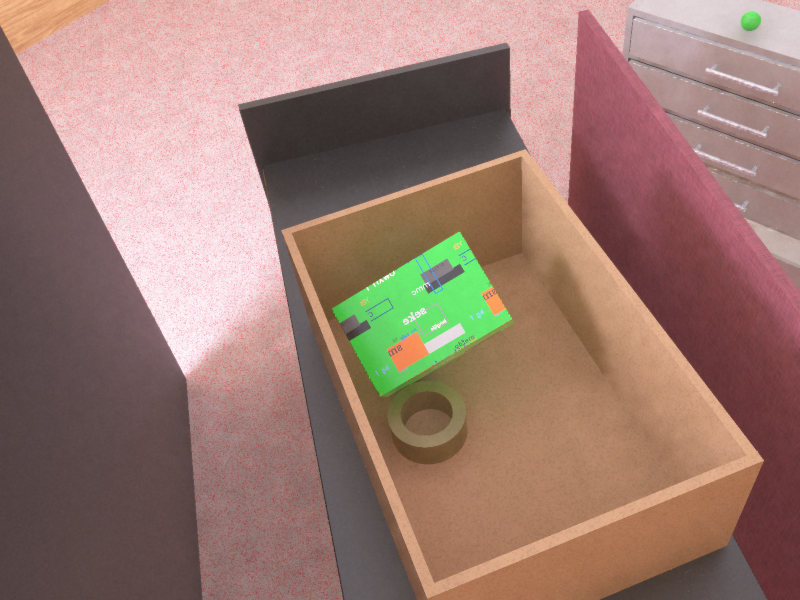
[request] Under 3 m from the camera, the box seen at 422,316? (yes/no)
[reply] Yes
[request] For the point at 73,548 and the point at 399,117, which is farther from the camera? Use a full sentence.
[reply] Looking at the point at 73,548 and the point at 399,117, the one further back is the point at 399,117.
[request] Measure the point at 73,548 to the box seen at 422,316, straight line. Use a full sentence.
[reply] The box seen at 422,316 lies at a distance from the point at 73,548 of about 0.58 m.
